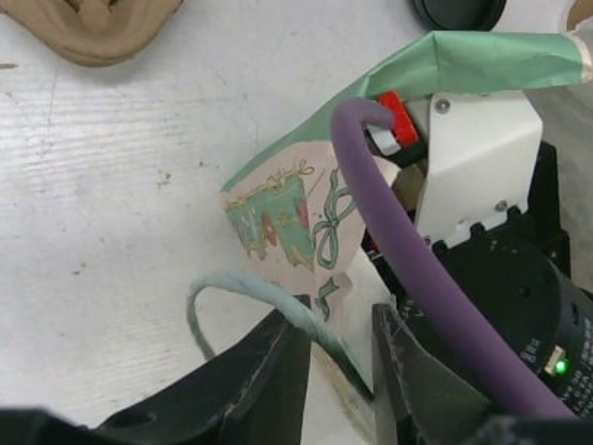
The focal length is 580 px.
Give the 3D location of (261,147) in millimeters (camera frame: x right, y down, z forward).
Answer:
(-24, -53, 417)

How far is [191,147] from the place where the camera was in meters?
0.40

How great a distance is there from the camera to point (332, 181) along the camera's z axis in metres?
0.19

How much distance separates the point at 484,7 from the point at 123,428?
0.47 meters

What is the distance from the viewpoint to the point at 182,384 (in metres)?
0.09

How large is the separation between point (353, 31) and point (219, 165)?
0.475ft

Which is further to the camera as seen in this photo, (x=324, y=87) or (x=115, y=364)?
(x=324, y=87)

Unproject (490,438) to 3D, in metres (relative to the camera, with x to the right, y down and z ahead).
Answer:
(0.011, 0.012, 0.031)

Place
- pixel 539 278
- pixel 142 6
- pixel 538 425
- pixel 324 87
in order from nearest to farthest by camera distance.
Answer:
1. pixel 538 425
2. pixel 539 278
3. pixel 142 6
4. pixel 324 87

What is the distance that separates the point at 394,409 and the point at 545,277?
97 mm

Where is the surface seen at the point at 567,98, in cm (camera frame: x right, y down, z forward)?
(11.8, -5.4, 23.9)

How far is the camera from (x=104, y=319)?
390 mm

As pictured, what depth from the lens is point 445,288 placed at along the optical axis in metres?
0.10

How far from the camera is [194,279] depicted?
406mm

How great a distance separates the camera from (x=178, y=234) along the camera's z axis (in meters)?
0.40

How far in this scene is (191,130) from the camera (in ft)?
1.32

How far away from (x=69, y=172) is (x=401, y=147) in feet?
0.81

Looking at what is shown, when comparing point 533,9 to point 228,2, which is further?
point 533,9

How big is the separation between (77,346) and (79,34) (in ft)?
0.64

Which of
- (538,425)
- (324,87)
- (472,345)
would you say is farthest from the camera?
(324,87)

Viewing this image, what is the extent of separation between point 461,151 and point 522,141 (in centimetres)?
2.7

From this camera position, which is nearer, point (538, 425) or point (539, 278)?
point (538, 425)

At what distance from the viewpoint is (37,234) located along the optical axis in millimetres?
376
